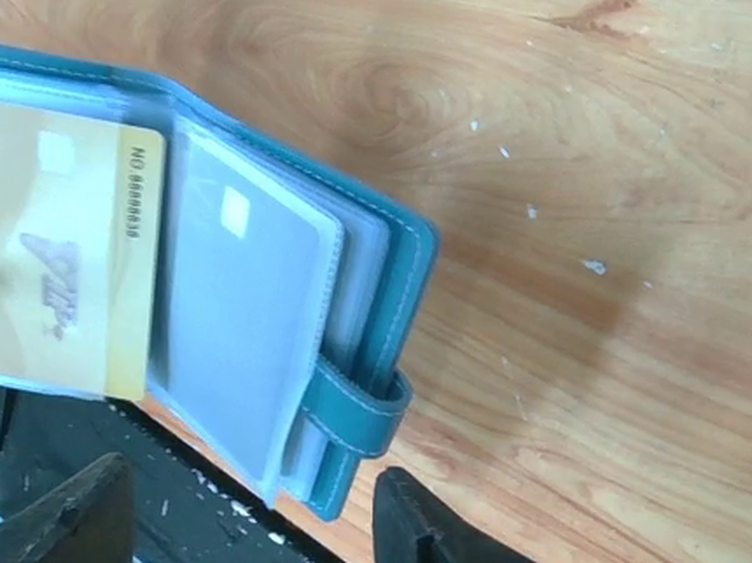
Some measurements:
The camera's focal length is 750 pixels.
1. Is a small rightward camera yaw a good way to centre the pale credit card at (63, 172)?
no
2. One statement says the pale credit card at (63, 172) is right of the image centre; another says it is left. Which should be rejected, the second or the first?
the first
